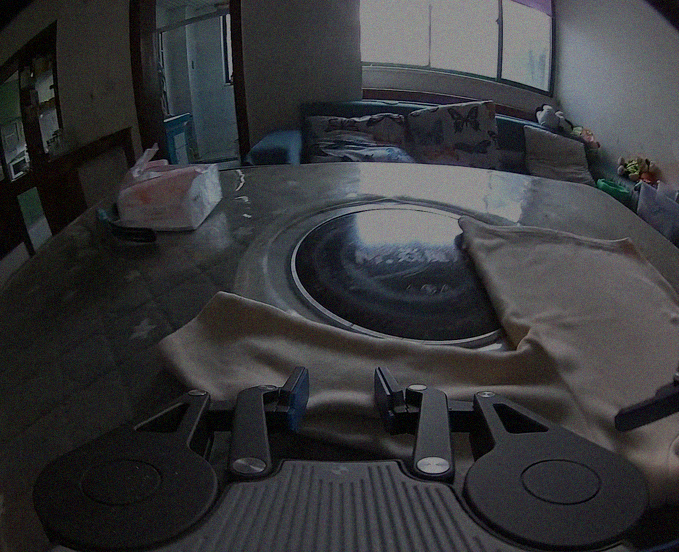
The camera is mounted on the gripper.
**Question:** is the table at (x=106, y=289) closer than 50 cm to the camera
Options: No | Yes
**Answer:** Yes

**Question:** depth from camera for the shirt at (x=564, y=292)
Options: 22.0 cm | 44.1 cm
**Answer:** 22.0 cm

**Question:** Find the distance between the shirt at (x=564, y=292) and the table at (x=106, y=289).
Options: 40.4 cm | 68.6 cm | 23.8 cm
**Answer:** 40.4 cm

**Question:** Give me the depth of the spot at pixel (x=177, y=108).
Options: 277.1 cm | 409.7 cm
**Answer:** 277.1 cm

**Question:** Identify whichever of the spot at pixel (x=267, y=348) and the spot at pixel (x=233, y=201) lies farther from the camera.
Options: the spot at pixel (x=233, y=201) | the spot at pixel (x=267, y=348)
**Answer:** the spot at pixel (x=233, y=201)

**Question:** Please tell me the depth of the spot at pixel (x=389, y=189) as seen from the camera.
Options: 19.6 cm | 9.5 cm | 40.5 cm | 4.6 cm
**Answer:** 40.5 cm

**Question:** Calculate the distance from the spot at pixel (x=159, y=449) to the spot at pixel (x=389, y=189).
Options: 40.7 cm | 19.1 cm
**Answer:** 40.7 cm

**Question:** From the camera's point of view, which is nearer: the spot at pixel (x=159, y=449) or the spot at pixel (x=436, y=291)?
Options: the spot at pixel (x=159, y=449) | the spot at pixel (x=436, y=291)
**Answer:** the spot at pixel (x=159, y=449)

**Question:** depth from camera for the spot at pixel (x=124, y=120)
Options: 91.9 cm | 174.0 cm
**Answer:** 174.0 cm

